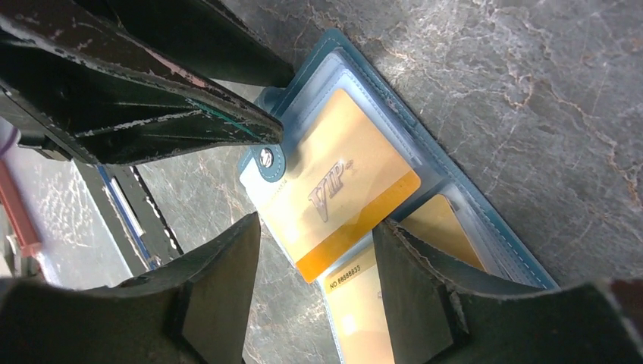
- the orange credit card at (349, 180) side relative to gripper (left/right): right
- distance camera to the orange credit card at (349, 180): 14cm
